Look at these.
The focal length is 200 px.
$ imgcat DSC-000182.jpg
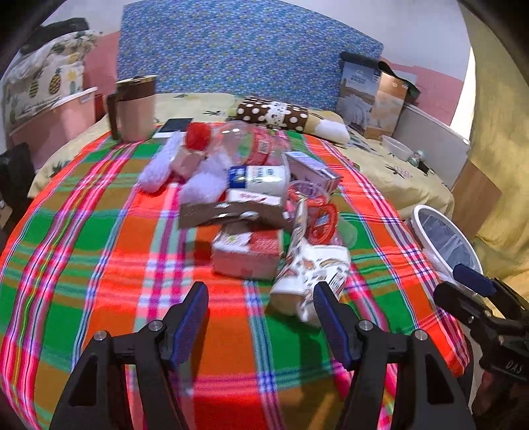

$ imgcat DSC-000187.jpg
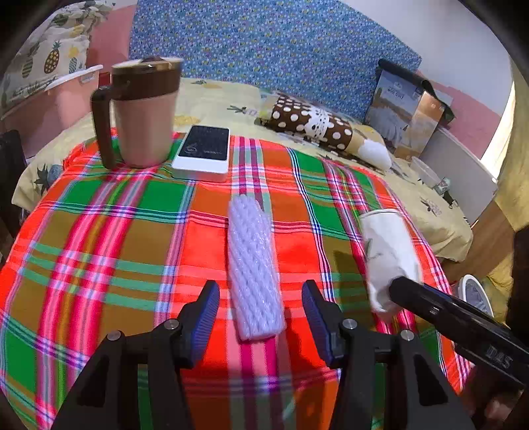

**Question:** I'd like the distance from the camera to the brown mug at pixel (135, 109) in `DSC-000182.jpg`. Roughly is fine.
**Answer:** Maybe 11 inches.

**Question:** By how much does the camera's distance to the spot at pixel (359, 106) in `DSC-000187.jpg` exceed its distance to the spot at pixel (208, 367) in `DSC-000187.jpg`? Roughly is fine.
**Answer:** Approximately 40 inches.

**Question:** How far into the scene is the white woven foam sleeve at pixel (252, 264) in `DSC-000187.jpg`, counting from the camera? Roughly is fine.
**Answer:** About 6 inches.

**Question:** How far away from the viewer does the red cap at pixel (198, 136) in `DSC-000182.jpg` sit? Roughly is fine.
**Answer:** Close to 7 inches.

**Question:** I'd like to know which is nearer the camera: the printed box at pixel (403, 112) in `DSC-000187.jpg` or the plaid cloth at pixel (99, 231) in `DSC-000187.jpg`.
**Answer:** Looks like the plaid cloth.

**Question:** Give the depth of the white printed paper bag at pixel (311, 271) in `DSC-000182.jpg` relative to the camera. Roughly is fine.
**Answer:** Depth: 6 inches.

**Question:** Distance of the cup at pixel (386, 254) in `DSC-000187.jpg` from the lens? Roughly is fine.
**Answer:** I'd estimate 5 inches.

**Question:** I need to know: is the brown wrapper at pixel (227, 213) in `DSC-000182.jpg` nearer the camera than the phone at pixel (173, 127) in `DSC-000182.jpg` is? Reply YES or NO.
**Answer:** YES

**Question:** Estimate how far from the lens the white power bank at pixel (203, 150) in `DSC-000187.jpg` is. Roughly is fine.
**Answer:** I'd estimate 10 inches.

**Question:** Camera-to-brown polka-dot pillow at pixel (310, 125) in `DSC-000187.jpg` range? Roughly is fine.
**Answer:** About 23 inches.

